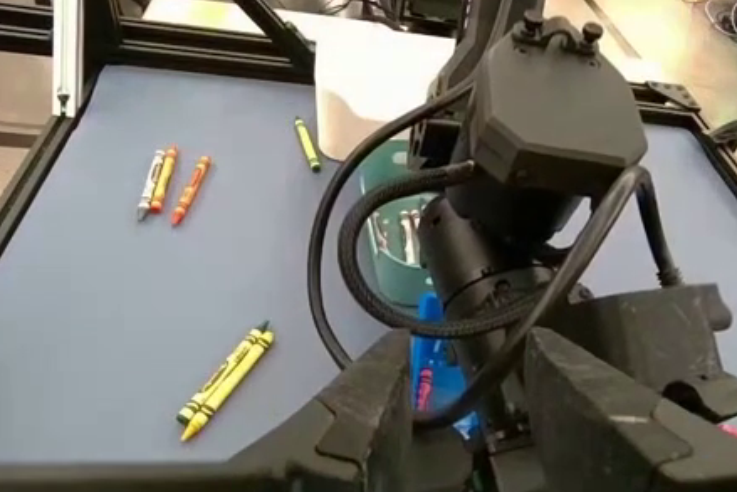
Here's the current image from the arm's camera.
TCP lateral offset to the yellow crayon near (264, 340) (cm):
left 11.8
forward end effector travel left to the yellow crayon near (264, 340) (cm):
24.6
